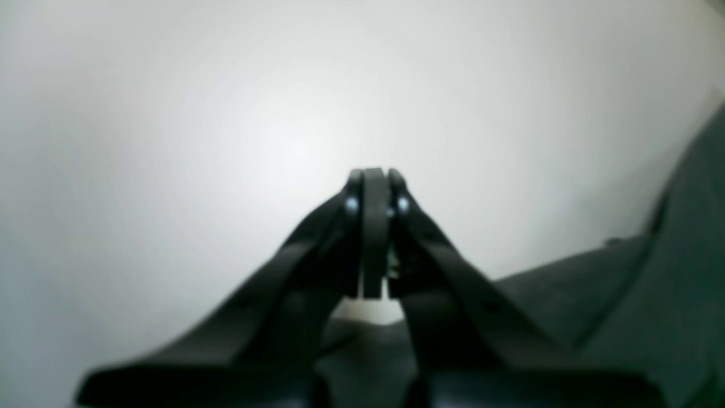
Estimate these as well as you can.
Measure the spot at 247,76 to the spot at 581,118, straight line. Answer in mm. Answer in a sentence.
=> distance from the spot at 247,76 to the spot at 581,118 is roughly 251 millimeters
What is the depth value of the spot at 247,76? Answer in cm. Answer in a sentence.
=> The spot at 247,76 lies at roughly 19.8 centimeters from the camera.
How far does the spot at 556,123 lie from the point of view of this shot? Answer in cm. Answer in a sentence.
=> In camera coordinates, the spot at 556,123 has a depth of 23.7 centimeters.
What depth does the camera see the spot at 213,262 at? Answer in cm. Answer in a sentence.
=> The spot at 213,262 appears at a camera distance of 16.8 centimeters.
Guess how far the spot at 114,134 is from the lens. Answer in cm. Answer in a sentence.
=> The spot at 114,134 is at a depth of 17.5 centimeters.
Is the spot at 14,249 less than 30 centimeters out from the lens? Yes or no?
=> Yes
